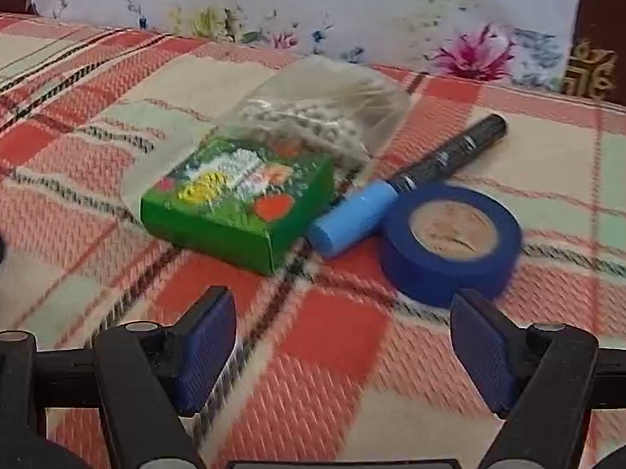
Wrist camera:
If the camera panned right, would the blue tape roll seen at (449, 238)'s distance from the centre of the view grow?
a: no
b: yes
a

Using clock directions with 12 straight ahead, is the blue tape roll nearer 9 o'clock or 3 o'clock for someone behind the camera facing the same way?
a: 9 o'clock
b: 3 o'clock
b

